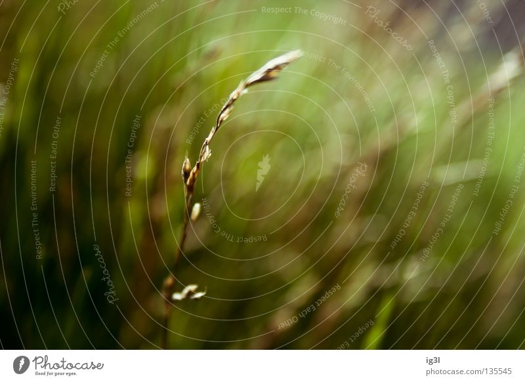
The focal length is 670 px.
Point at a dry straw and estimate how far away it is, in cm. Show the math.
Position in the image: (193, 173)
Edge pixels: (162, 344), (275, 58)
Size in the image = √((275 - 162)² + (344 - 58)²) = 308 px
True size ≈ 9.0 cm
Distance = focal length · true size / size in the image = 670 · 9.0 / 308 = 19.6 cm
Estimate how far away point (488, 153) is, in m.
0.25
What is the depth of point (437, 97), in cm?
24.4
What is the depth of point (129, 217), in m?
0.21
